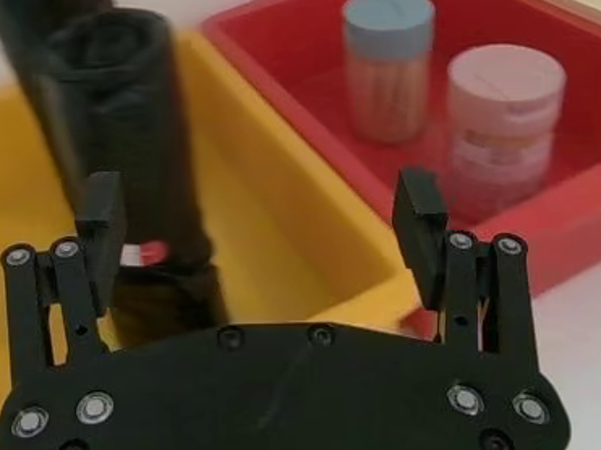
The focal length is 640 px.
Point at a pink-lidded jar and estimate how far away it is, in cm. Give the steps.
Pixel: (504, 86)
Edge pixels: (451, 131), (553, 132)
Span in pixels = √((553 − 451)² + (132 − 131)²) = 102 px
True span ≈ 4.5 cm
Depth = focal length × true span ÷ span in pixels = 640 × 4.5 ÷ 102 = 28.2 cm
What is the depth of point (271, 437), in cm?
9.5
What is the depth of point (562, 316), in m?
0.286
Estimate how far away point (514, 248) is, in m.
0.144
